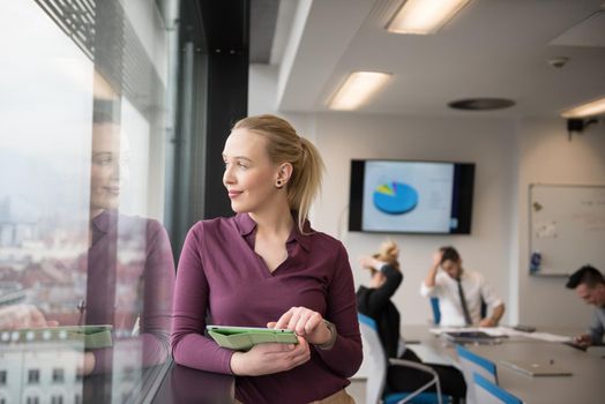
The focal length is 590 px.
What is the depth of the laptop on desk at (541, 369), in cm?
323.6
